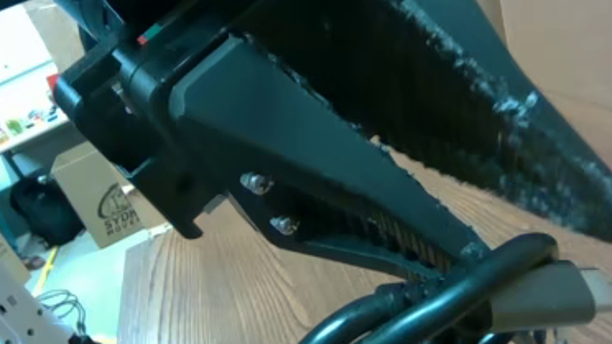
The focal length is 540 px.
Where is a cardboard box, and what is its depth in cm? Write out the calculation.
Location: (89, 180)
Edges: (70, 149), (125, 236)
Apparent span = sqrt((125 - 70)^2 + (236 - 149)^2) = 103 px
Actual span ≈ 66.2 cm
Distance = focal length * actual span / apparent span = 540 * 66.2 / 103 = 347.1 cm
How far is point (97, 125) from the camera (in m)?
0.123
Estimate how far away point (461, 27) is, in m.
0.105
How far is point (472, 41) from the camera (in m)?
0.104
